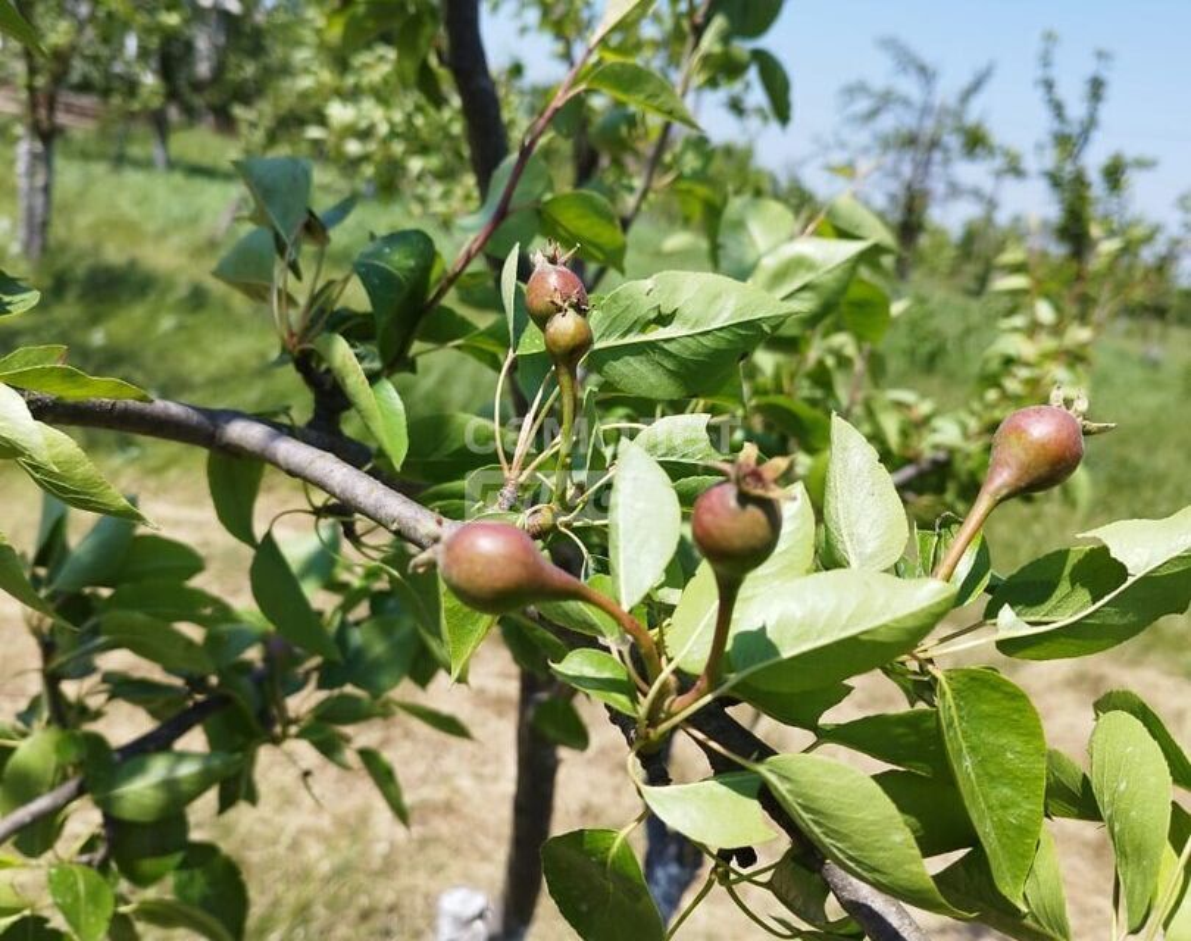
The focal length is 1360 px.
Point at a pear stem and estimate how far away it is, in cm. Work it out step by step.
Pixel: (566, 431)
Edge pixels: (562, 506), (568, 365)
Apparent size = sqrt((568 - 562)**2 + (506 - 365)**2) = 141 px
Actual size ~ 3.2 cm
Distance = focal length * actual size / apparent size = 1360 * 3.2 / 141 = 30.9 cm
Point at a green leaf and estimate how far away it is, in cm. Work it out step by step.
Pixel: (812, 628)
Edge pixels: (671, 649), (950, 605)
Apparent size = sqrt((950 - 671)**2 + (649 - 605)**2) = 282 px
Actual size ~ 5.3 cm
Distance = focal length * actual size / apparent size = 1360 * 5.3 / 282 = 25.6 cm
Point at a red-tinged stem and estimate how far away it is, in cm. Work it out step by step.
Pixel: (716, 644)
Edge pixels: (677, 713), (735, 577)
Apparent size = sqrt((735 - 677)**2 + (713 - 577)**2) = 148 px
Actual size ~ 2.8 cm
Distance = focal length * actual size / apparent size = 1360 * 2.8 / 148 = 25.7 cm
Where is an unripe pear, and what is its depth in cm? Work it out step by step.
Pixel: (500, 569)
Edge pixels: (440, 550), (578, 593)
Apparent size = sqrt((578 - 440)**2 + (593 - 550)**2) = 145 px
Actual size ~ 2.6 cm
Distance = focal length * actual size / apparent size = 1360 * 2.6 / 145 = 24.4 cm
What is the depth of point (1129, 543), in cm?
28.9
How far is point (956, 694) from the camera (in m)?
0.268
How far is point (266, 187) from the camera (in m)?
0.444
